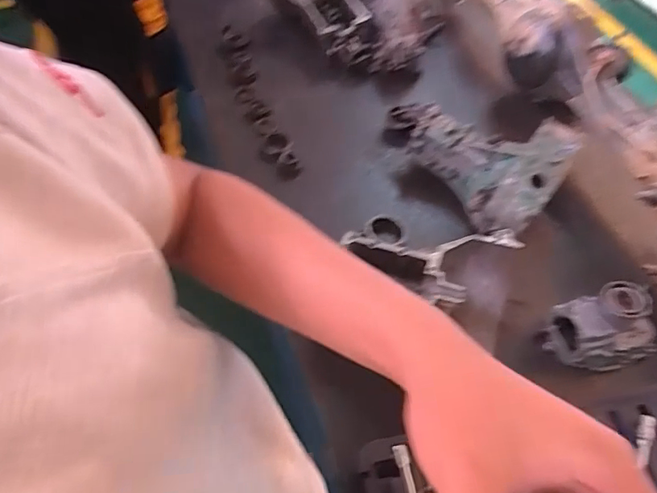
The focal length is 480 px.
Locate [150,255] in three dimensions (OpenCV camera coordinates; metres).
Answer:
(-0.102, 0.005, 0.276)

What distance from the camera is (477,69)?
1.240 metres

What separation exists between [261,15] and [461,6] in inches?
22.36

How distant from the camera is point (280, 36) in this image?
1368 mm

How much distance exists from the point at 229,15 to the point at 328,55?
15.21 inches

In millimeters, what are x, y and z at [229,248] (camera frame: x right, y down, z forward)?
(-67, 1, 330)

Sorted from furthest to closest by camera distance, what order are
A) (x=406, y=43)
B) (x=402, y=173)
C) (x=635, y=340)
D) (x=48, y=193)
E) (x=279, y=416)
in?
1. (x=406, y=43)
2. (x=402, y=173)
3. (x=635, y=340)
4. (x=279, y=416)
5. (x=48, y=193)

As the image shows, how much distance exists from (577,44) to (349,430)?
929 mm

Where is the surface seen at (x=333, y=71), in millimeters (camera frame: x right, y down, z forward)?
(14, -458, 1267)

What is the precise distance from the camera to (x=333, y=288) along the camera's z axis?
0.906 ft

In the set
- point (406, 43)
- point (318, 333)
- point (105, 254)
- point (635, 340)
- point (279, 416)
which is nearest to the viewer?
point (105, 254)

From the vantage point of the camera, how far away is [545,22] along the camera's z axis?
1.056 meters

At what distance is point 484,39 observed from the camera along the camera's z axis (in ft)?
4.140

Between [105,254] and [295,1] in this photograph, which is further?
[295,1]

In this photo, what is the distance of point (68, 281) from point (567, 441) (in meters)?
0.215

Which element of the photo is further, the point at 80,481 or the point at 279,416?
the point at 279,416

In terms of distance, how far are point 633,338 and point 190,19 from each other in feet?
4.624

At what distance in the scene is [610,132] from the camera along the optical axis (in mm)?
969

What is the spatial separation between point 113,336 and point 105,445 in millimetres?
48

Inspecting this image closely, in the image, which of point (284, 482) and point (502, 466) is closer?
point (502, 466)

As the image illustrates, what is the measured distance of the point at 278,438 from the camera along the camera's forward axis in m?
0.334

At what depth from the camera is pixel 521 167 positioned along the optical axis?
3.078 ft

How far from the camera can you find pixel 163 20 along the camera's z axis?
4.081ft
